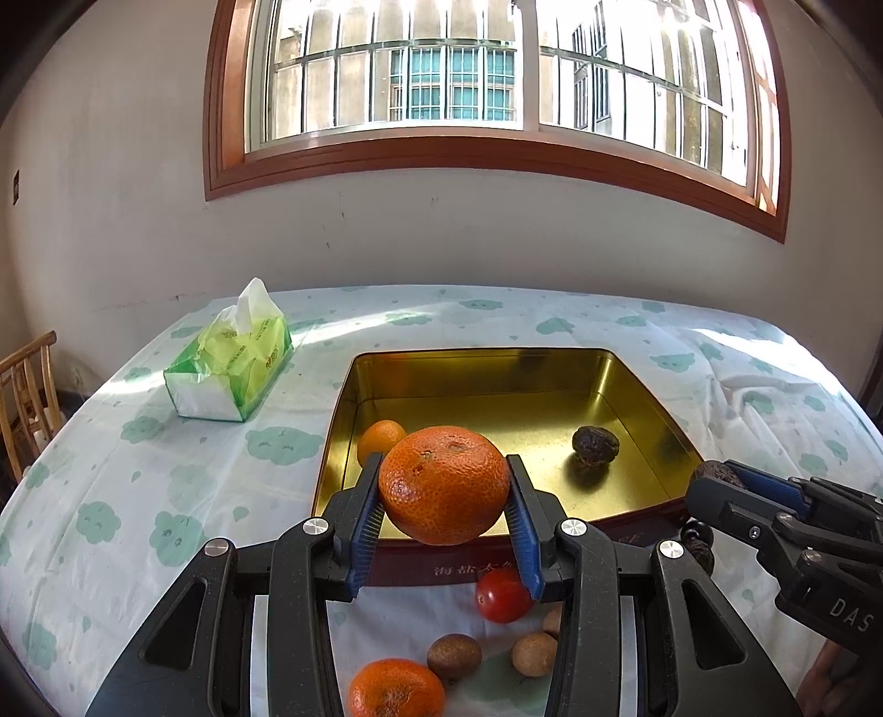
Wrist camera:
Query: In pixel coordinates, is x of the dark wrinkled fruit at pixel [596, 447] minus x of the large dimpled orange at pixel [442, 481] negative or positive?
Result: positive
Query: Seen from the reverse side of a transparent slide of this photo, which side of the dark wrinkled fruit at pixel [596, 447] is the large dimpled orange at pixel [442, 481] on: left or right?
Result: right
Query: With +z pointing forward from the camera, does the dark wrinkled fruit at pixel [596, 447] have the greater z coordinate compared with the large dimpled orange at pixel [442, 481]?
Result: yes
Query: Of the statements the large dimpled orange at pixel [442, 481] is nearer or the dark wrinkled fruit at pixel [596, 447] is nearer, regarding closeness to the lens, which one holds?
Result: the large dimpled orange is nearer
